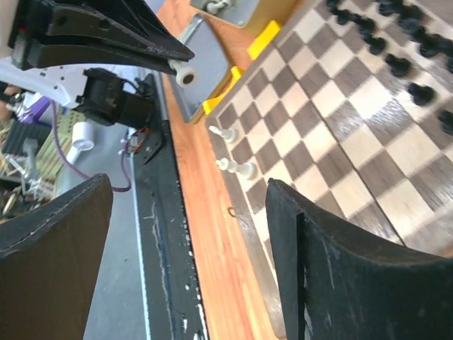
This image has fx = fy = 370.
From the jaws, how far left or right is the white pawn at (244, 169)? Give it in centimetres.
5.2 centimetres to the right.
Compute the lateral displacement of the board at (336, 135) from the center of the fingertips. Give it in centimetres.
12.7 centimetres to the right, approximately.
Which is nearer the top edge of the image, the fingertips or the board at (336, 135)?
The board at (336, 135) is nearer the top of the image than the fingertips.
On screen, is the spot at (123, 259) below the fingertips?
Yes.
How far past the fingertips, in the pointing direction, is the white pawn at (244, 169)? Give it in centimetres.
About 15.1 centimetres along the axis.
